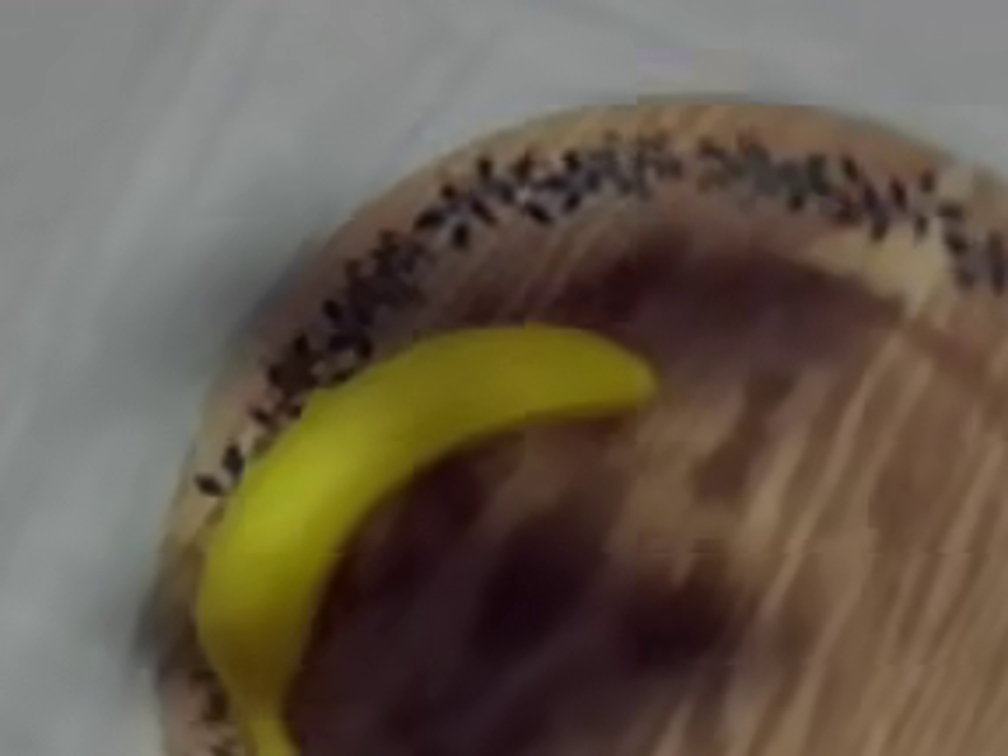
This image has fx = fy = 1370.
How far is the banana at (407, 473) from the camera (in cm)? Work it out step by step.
Actual span ≈ 12.7 cm
Opposite edges: (218, 672), (549, 325)
Span in the image = √((549 - 218)² + (672 - 325)²) = 480 px
Distance from the camera = focal length · actual span / span in the image = 1370 · 12.7 / 480 = 36.2 cm
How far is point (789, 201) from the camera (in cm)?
37.1
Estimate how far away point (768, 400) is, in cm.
37.5
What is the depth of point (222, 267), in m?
0.396
